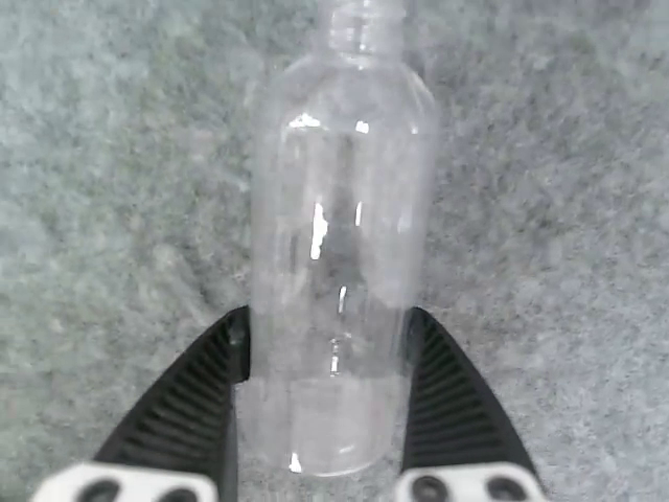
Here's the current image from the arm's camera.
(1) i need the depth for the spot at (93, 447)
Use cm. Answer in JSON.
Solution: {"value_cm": 15.3}
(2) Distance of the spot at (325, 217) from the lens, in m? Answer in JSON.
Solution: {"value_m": 0.122}
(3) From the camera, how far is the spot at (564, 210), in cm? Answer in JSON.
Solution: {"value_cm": 14.0}
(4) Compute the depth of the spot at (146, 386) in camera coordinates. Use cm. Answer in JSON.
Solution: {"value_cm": 14.7}
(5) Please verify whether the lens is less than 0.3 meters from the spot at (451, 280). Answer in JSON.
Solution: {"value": true}
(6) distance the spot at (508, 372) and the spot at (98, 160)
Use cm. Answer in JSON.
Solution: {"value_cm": 13.9}
